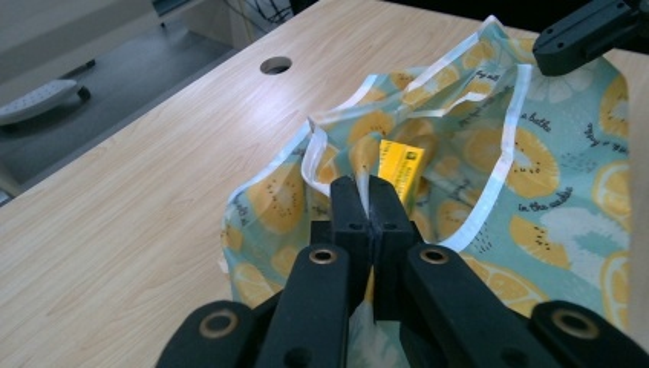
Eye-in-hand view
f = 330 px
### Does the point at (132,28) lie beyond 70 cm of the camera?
Yes

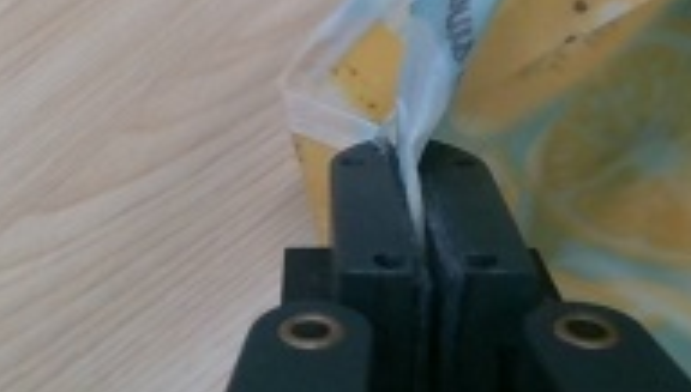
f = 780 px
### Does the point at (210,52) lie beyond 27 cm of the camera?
No

